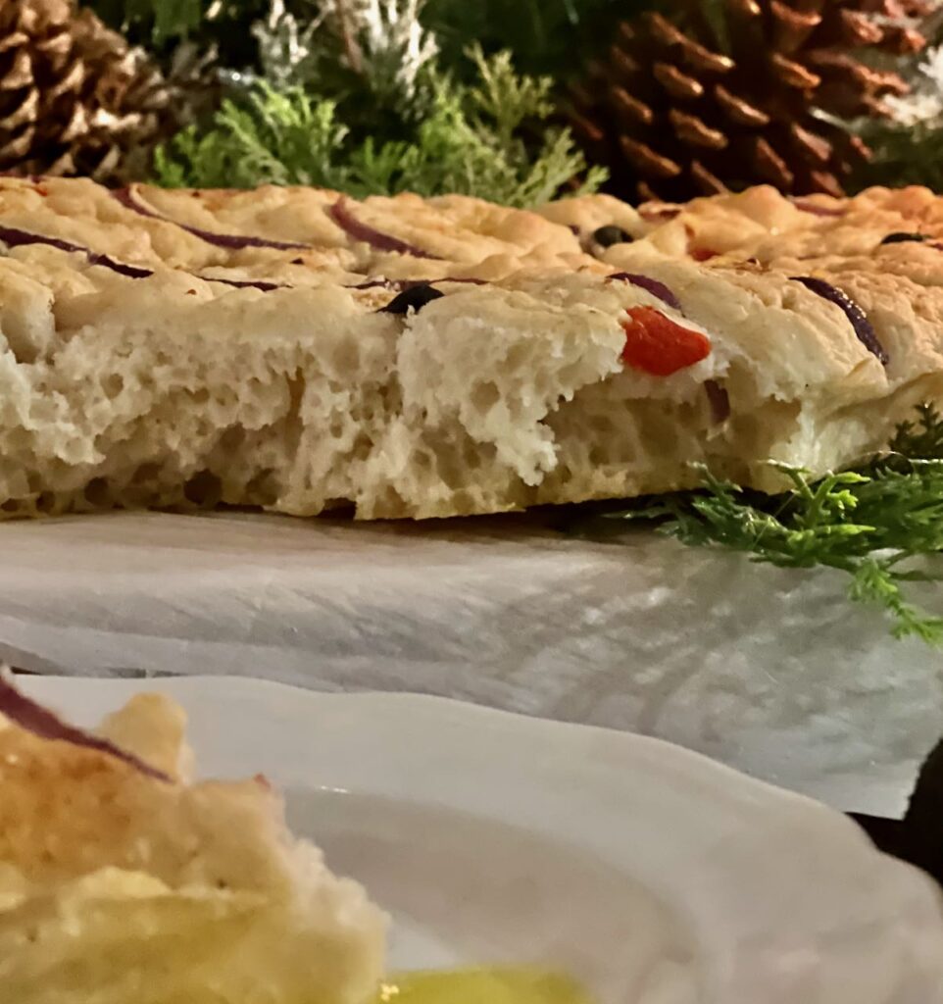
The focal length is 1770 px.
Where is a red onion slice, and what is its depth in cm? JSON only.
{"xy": [198, 231], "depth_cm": 42.7}
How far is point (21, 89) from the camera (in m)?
0.532
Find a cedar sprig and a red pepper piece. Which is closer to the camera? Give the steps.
Cedar sprig: pixel (372, 166), depth ≈ 52.4 cm
Red pepper piece: pixel (661, 343), depth ≈ 33.7 cm
Compare the depths: 33.7 < 52.4
Closer to the camera: red pepper piece
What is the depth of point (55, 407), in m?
0.349
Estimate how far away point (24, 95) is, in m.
0.532
